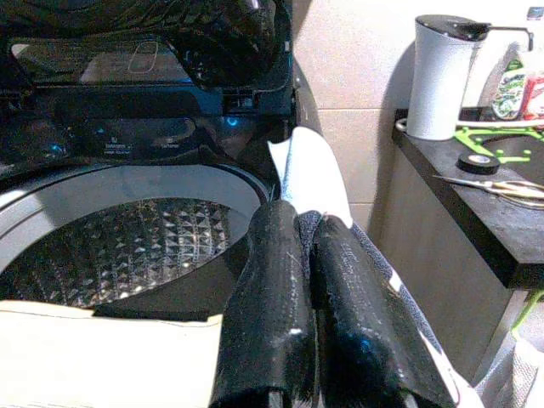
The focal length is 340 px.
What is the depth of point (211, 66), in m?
0.456
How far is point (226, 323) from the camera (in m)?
0.063
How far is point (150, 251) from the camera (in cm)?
72.6
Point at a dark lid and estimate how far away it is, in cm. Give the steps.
Position in the image: (456, 27)
Edges: (417, 18), (486, 34)
Apparent size = sqrt((486 - 417)**2 + (34 - 18)**2) = 71 px
Physical size ~ 13.1 cm
Depth = focal length * physical size / apparent size = 340 * 13.1 / 71 = 62.7 cm
